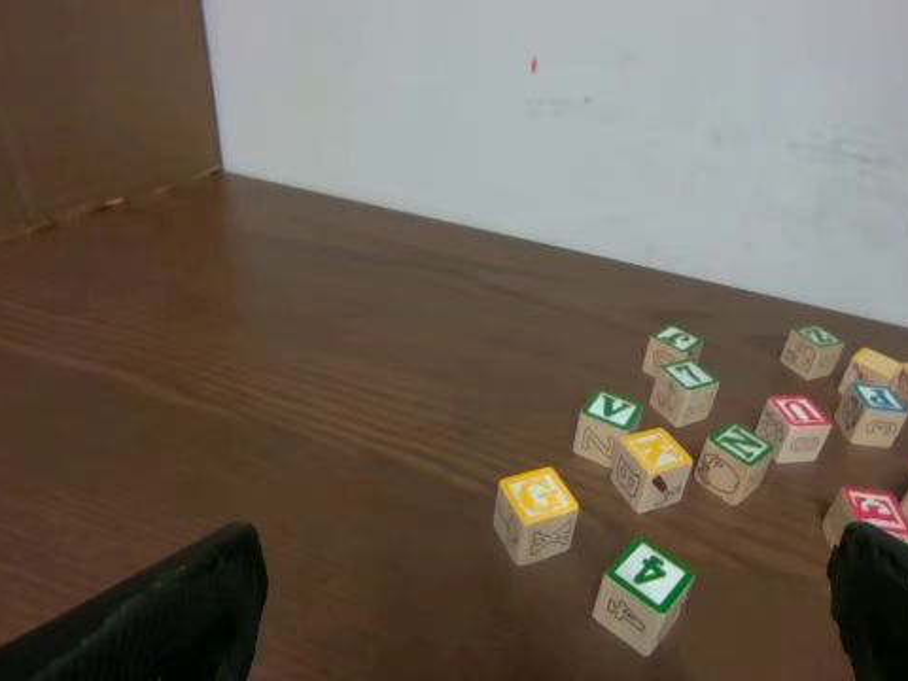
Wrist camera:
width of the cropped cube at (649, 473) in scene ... 4.1 centimetres
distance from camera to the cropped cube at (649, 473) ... 31.6 centimetres
